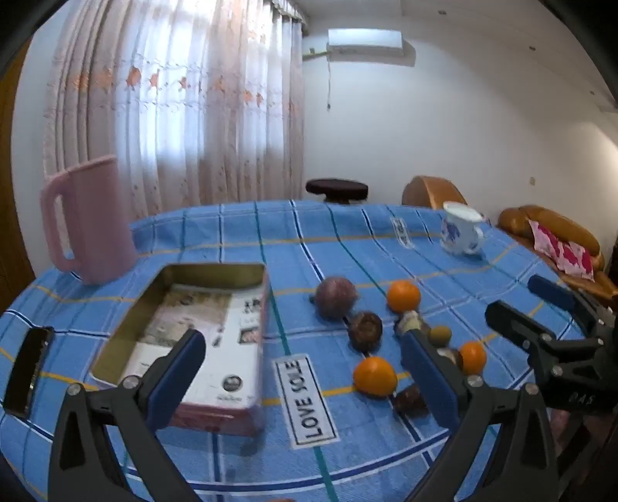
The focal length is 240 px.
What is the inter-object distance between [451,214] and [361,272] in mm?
263

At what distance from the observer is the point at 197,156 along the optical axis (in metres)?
1.203

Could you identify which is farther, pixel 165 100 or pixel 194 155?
pixel 194 155

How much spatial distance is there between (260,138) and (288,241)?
1659 mm

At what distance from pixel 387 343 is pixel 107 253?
17.82 inches

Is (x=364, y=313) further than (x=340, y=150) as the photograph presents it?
No

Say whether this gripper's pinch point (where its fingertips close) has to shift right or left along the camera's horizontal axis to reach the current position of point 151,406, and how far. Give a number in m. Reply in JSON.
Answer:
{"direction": "left", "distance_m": 0.048}

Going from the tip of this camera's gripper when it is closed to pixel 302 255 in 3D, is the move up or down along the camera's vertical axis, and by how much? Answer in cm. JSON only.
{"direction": "up", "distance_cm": 5.0}

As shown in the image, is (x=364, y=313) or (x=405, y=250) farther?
(x=405, y=250)

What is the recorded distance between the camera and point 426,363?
79 millimetres

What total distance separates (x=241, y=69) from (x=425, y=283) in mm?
1758

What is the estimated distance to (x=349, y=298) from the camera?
26.3 centimetres

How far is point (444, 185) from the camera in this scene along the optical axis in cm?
133.9

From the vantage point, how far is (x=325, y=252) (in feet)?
1.415

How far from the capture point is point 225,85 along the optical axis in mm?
1110

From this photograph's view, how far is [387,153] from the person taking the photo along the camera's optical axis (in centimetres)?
223.9

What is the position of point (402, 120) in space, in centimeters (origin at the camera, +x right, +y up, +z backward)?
(106.3, 153.1, -200.8)

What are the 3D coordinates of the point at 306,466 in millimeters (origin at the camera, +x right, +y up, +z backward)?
(3, -147, -125)

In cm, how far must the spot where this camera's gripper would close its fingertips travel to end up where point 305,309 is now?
16.3

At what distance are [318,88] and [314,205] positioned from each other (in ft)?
8.002

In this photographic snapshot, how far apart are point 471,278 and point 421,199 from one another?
1285mm

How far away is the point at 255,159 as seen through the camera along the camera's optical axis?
1735 mm

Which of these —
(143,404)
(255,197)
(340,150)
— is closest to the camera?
(143,404)

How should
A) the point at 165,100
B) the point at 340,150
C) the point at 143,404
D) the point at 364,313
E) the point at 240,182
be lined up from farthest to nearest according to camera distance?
the point at 340,150, the point at 240,182, the point at 165,100, the point at 364,313, the point at 143,404

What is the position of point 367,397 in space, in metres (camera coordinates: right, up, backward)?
(0.058, -0.118, -0.181)

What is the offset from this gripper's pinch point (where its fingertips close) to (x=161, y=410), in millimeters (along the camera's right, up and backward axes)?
(-48, -16, 71)

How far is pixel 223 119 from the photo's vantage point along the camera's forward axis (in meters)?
1.227
